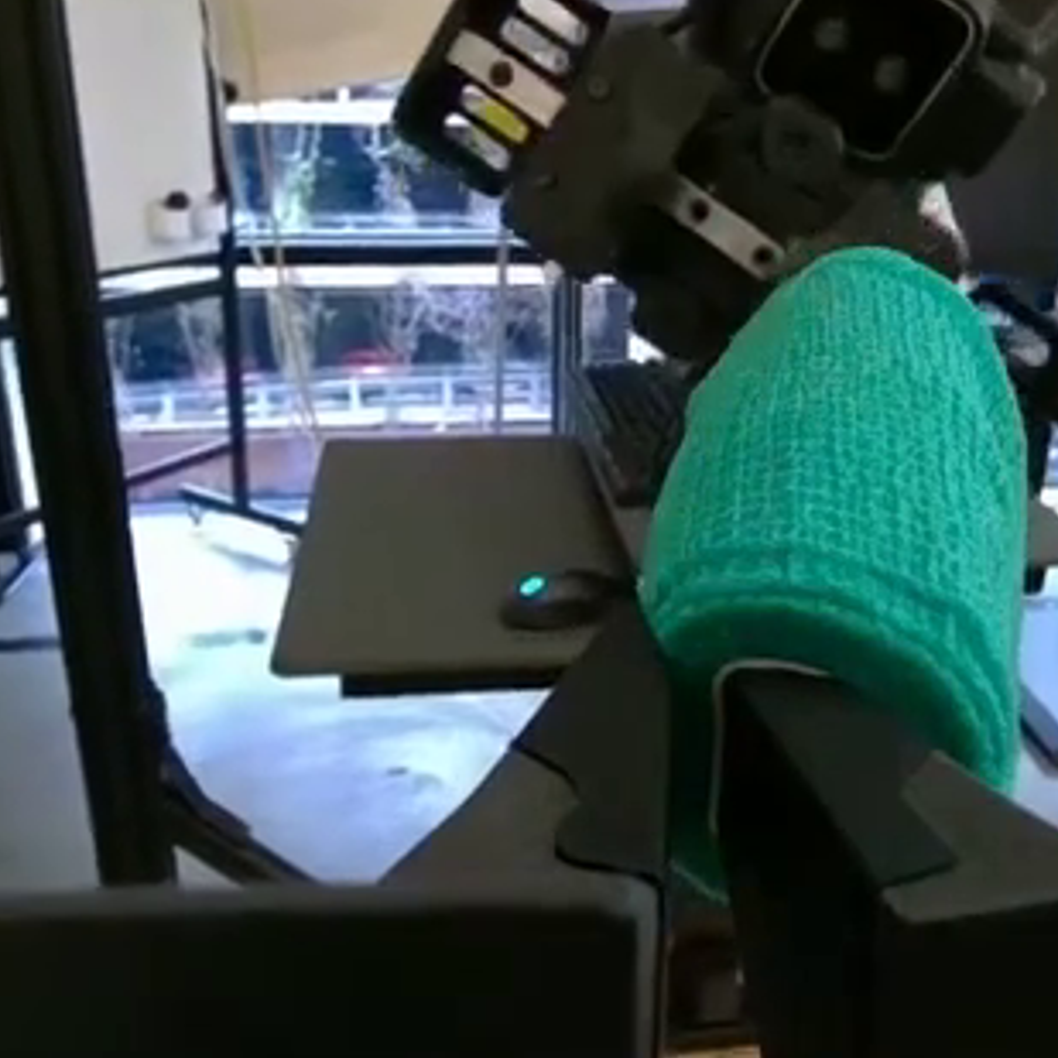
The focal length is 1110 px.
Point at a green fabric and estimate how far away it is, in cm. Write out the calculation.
Position in the image: (837, 518)
Edges: (645, 570), (1022, 570)
Apparent size = 1022 − 645 = 377 px
Physical size ≈ 3.4 cm
Distance from the camera = focal length × physical size ÷ apparent size = 1110 × 3.4 ÷ 377 = 10.0 cm
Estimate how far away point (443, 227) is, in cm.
335.2
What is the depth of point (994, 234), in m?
3.350
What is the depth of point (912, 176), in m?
0.267
